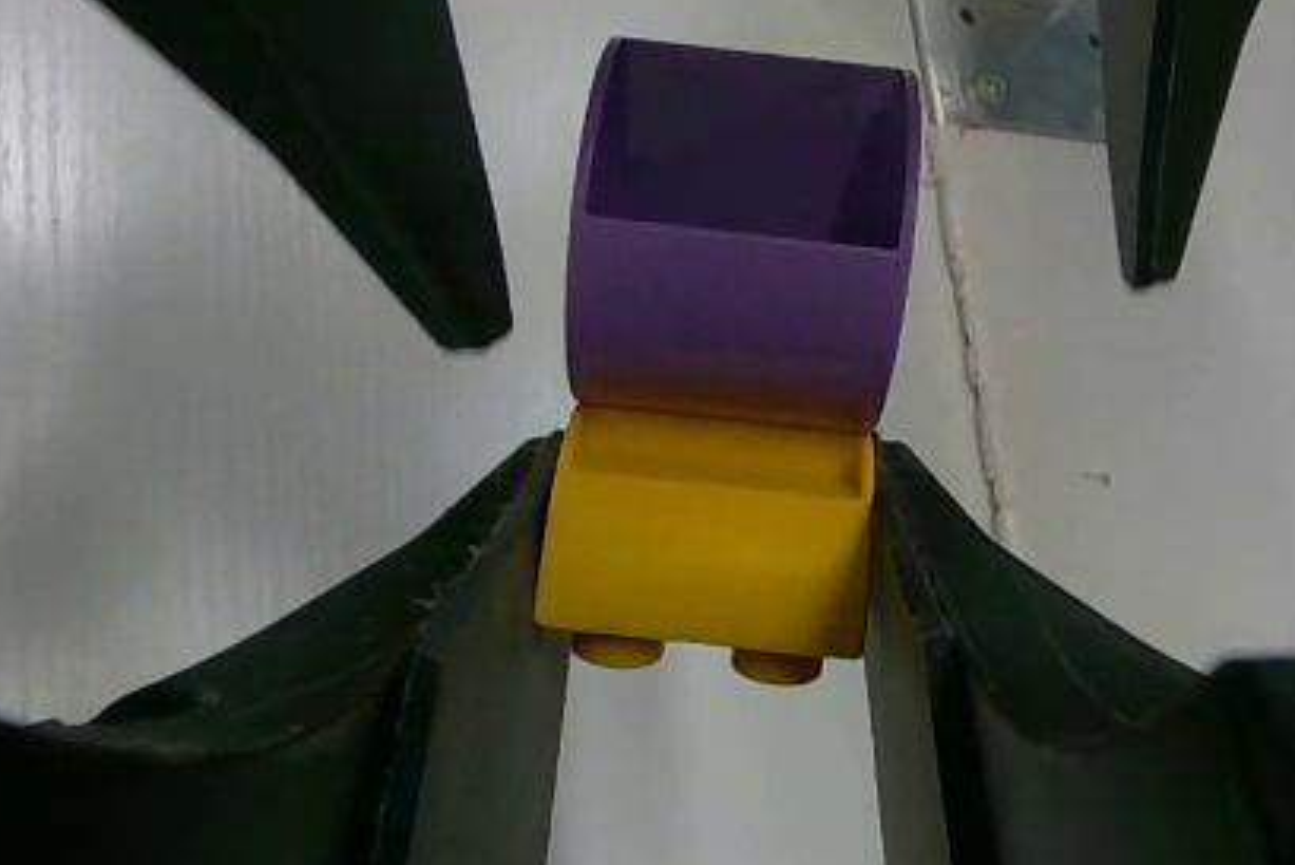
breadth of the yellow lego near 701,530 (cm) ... 3.0
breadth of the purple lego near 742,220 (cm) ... 3.1
